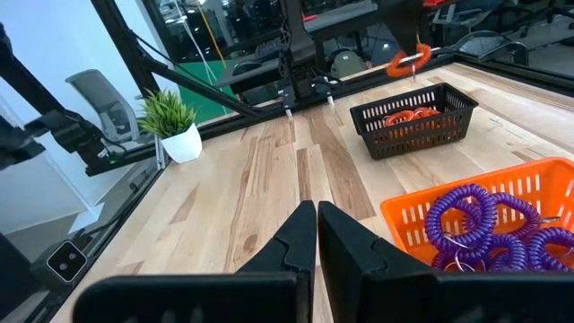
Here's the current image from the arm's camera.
How far is the spot at (210, 31) beyond the spot at (481, 26) as seen from the camera (m)? Number only.
=> 0.54
How far is the spot at (211, 28) beyond the spot at (517, 160) as seen from the camera (m)? Number only.
=> 3.24
How far is the spot at (93, 90) beyond the spot at (207, 237) as seen from the camera (m)? Number only.
=> 2.45
